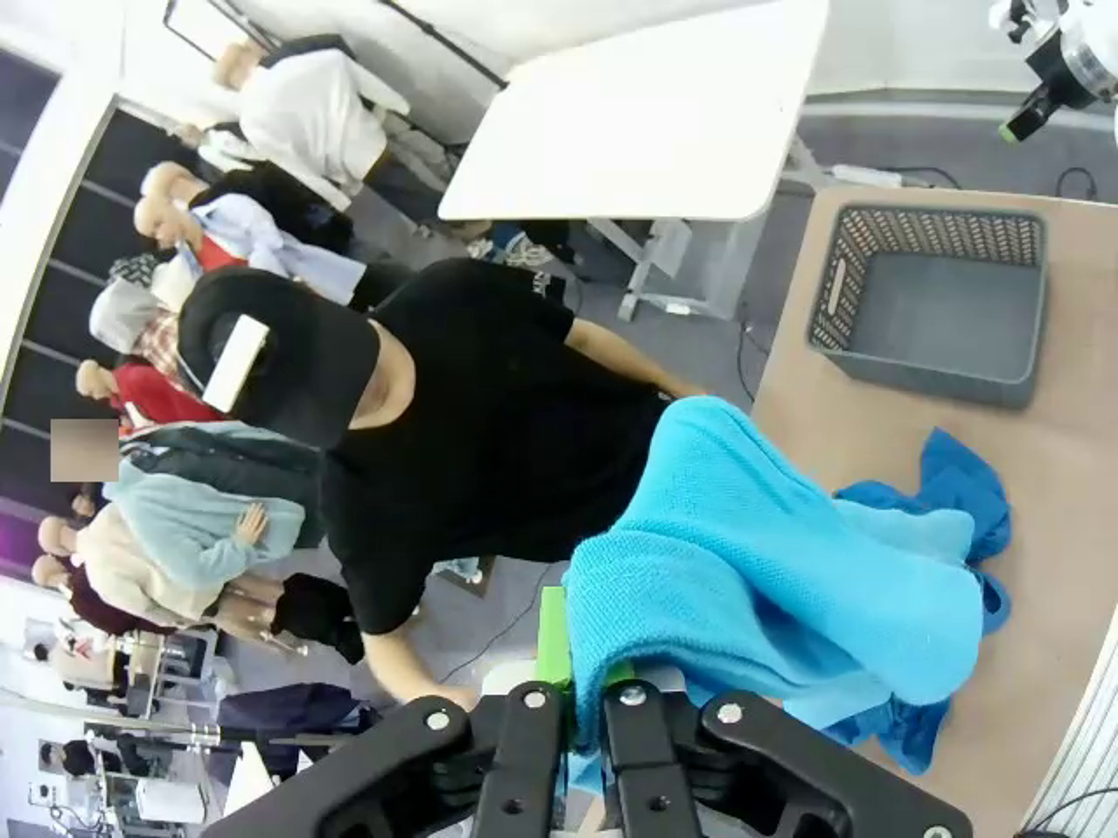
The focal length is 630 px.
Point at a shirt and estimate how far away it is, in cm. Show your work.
Position in the image: (514, 454)
Opposite edges: (324, 484), (605, 369)
Size in pixels = sqrt((605 - 324)^2 + (484 - 369)^2) = 304 px
True size ≈ 45.2 cm
Distance = focal length * true size / size in pixels = 630 * 45.2 / 304 = 93.7 cm
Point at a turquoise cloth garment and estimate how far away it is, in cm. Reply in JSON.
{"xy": [180, 519], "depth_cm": 164.0}
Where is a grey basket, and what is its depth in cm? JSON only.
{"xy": [930, 304], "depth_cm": 77.4}
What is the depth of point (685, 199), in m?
1.180
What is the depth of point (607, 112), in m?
1.453
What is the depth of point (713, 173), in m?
1.150
